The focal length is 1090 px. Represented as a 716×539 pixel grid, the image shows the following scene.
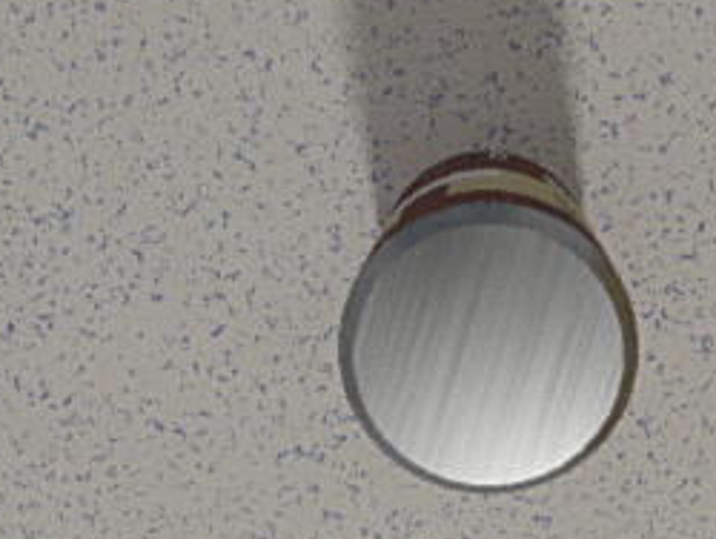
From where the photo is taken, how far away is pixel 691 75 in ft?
1.095

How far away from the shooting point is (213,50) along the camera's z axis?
1.146 feet

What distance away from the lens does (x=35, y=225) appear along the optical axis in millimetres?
368

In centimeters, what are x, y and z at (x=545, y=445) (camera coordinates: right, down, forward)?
(4.1, 3.8, 23.7)

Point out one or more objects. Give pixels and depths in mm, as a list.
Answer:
- can (488, 331): 233 mm

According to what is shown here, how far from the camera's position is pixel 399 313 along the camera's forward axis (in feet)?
0.768

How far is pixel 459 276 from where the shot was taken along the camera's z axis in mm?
231

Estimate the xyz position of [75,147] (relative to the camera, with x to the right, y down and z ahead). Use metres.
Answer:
(-0.090, -0.039, 0.361)

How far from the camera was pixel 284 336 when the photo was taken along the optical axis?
36.6cm

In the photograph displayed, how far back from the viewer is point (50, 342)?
375 mm

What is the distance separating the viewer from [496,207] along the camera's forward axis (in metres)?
0.230
